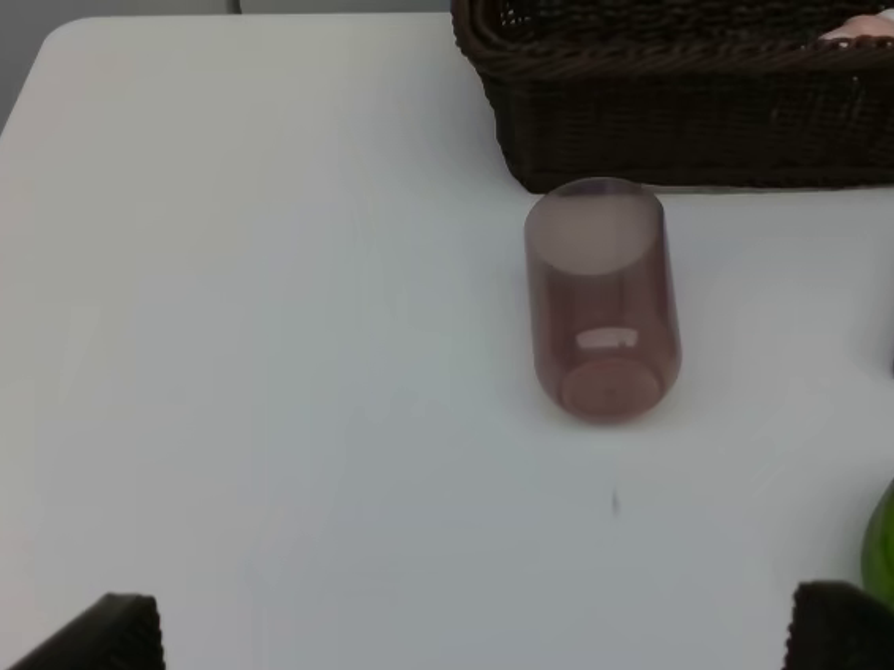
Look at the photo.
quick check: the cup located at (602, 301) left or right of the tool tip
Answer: right
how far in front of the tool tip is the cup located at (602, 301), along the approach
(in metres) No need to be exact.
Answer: about 0.28 metres
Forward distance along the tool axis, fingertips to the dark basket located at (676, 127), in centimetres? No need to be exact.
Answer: about 37 centimetres
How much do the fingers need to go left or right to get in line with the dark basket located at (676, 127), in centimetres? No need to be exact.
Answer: right: 11 centimetres
